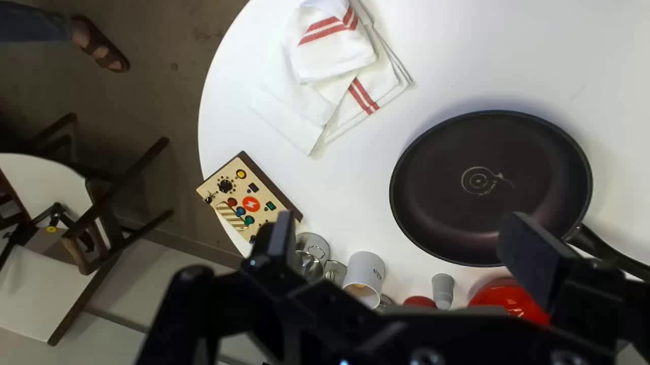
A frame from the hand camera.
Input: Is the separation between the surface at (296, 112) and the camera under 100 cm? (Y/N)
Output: Y.
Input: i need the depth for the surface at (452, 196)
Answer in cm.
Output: 70.8 cm.
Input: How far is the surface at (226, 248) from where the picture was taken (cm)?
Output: 222.0 cm.
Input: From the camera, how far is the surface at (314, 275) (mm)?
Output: 801 mm.
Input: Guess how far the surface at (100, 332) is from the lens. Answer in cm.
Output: 163.5 cm.
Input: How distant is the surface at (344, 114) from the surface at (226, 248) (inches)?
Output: 68.8 in.
